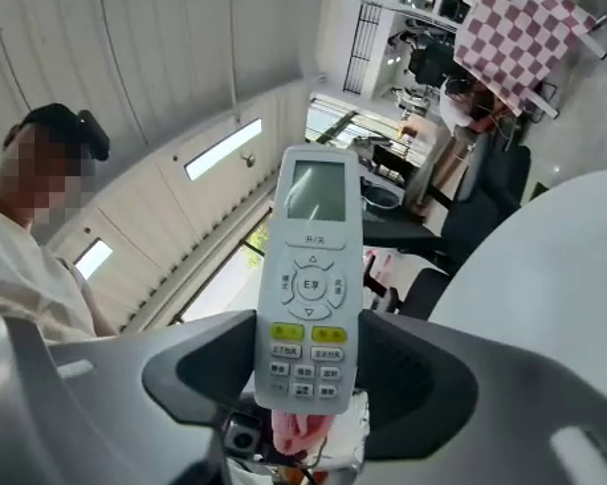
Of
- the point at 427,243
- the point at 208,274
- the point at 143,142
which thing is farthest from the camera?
the point at 208,274

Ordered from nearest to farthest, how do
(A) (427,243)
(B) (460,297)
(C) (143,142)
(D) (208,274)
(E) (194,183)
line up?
(B) (460,297), (A) (427,243), (C) (143,142), (E) (194,183), (D) (208,274)

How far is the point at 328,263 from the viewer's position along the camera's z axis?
0.096m

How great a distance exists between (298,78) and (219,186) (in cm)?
216.1

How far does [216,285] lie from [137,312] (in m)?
1.259

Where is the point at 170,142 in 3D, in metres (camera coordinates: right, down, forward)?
(-1.284, -0.916, 1.562)

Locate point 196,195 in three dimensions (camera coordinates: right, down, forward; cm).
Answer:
(-141.6, -59.3, 242.6)

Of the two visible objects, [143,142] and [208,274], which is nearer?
[143,142]

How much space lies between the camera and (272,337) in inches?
3.64

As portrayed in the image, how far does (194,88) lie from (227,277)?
8.873ft

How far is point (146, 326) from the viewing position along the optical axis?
2.351 metres

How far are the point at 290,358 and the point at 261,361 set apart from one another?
0.014 m

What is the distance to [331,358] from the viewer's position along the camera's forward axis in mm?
88

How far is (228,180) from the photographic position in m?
2.838

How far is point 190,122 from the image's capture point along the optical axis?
1725 millimetres

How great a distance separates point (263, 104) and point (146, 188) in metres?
1.973

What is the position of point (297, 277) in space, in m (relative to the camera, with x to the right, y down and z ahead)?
(-0.003, 0.017, 0.097)

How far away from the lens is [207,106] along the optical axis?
1.793 metres

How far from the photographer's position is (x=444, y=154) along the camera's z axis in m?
2.080

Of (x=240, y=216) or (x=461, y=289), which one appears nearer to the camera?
(x=461, y=289)

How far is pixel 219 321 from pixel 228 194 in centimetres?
324.8

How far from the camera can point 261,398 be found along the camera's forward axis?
0.088m
